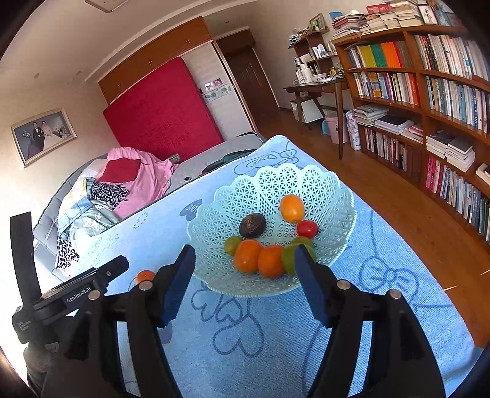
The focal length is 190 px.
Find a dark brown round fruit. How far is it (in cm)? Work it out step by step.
Position in the image: (252, 226)
Endpoints: (239, 225), (265, 225)
Size in pixels = 265 - 239 = 26 px
True size ~ 3.6 cm
Depth = focal length * true size / size in pixels = 190 * 3.6 / 26 = 26.3 cm
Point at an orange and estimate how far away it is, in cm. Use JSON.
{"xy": [271, 268], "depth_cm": 18.5}
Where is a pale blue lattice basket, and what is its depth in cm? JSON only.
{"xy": [329, 202], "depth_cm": 22.9}
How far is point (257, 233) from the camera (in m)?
0.256
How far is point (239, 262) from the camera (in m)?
0.212
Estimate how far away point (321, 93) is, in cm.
220.7
